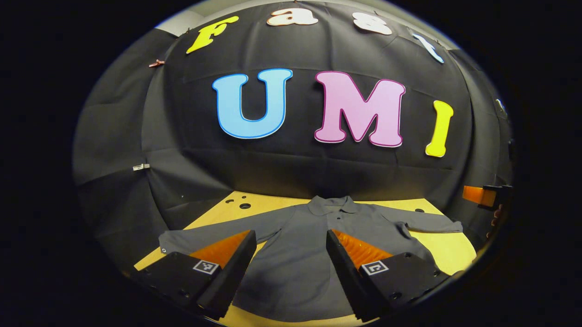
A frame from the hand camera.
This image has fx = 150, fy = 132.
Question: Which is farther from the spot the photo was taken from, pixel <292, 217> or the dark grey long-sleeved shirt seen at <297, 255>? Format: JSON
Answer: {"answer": "pixel <292, 217>"}

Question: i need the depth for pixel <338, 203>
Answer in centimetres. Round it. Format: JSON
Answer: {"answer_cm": 63}

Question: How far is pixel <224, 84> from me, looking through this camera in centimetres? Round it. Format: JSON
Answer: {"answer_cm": 49}

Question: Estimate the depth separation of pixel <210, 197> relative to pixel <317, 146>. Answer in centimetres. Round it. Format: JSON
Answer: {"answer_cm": 22}

